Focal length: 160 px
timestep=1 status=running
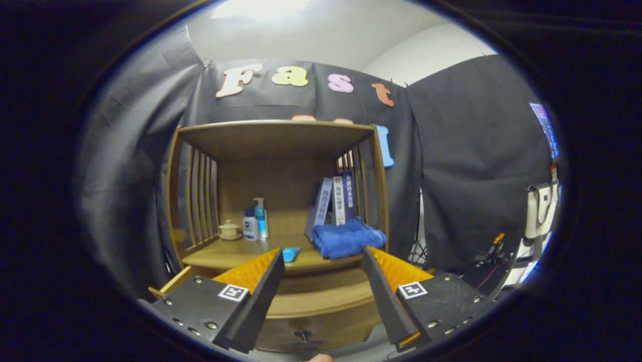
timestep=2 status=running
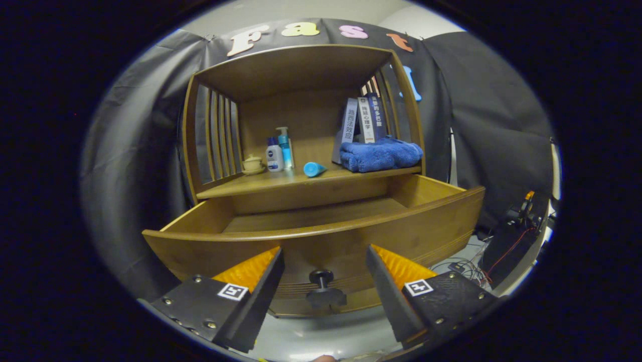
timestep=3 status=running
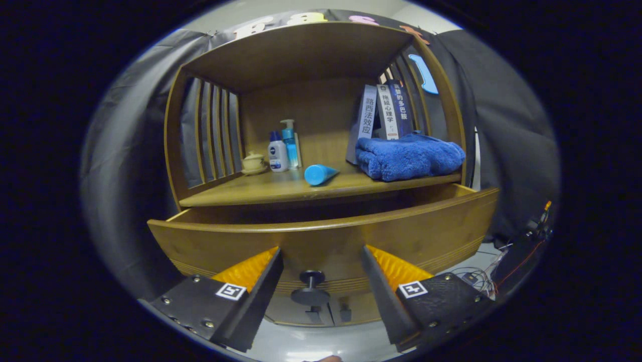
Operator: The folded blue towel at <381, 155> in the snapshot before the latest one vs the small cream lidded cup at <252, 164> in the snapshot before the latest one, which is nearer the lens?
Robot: Looks like the folded blue towel.
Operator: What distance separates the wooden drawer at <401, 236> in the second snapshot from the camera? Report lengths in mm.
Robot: The depth is 154 mm.
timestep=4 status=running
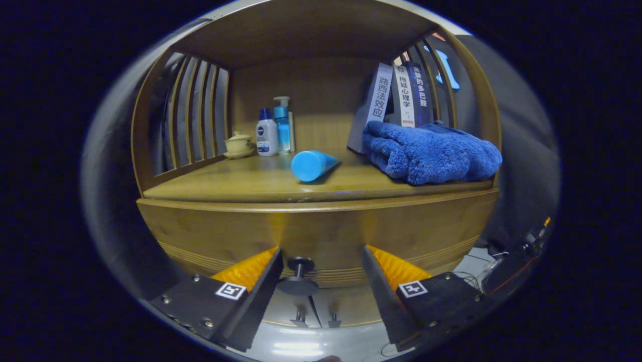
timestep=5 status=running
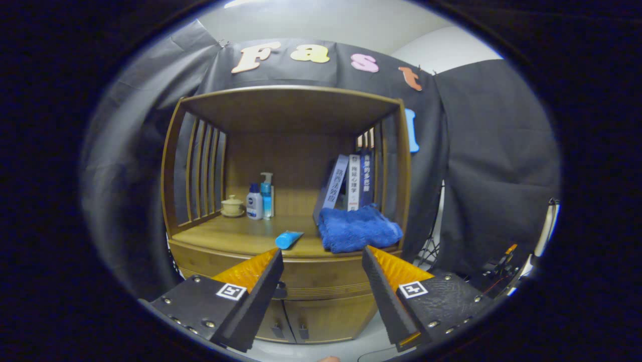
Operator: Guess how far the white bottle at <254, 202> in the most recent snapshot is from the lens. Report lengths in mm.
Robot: 516 mm from the camera.
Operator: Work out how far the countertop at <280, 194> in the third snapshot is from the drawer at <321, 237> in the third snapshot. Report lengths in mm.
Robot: Roughly 115 mm in a straight line.
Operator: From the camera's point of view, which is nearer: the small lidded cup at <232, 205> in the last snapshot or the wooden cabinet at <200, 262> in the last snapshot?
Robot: The wooden cabinet is closer.
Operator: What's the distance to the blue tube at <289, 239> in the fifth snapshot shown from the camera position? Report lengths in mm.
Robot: 318 mm.
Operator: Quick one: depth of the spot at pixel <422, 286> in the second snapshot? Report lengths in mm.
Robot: The spot at pixel <422, 286> in the second snapshot sits about 64 mm away.
